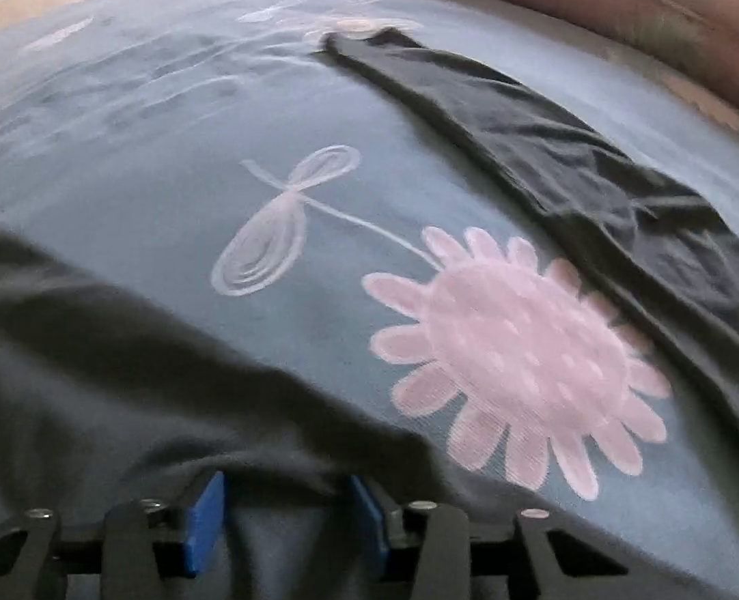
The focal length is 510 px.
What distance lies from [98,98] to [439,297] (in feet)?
1.181

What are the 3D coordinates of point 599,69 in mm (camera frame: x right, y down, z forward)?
(284, -281, 527)

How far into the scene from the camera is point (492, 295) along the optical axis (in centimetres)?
23.1

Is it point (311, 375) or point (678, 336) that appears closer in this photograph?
point (311, 375)

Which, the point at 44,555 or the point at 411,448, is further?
the point at 411,448

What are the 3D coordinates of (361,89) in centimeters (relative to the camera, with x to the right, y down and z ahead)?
(-0.2, -17.0, 38.5)

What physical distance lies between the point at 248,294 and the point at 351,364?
0.058 meters

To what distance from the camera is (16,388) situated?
16.7 centimetres

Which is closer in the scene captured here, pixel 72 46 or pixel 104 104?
pixel 104 104

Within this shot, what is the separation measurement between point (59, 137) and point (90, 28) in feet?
1.370

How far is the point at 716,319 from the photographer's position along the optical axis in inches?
9.09

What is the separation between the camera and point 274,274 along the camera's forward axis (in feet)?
0.747

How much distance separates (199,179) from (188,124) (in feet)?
0.265

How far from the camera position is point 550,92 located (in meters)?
0.429

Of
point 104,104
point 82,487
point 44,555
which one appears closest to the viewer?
point 44,555

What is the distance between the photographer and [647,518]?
158mm

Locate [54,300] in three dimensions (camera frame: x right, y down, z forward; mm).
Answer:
(-140, -3, 197)

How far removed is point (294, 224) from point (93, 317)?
10.8cm

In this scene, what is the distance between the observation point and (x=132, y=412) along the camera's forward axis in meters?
0.166

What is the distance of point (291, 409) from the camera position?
6.25 inches

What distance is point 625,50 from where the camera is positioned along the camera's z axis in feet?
2.097

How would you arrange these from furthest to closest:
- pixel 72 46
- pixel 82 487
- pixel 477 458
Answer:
pixel 72 46 → pixel 477 458 → pixel 82 487
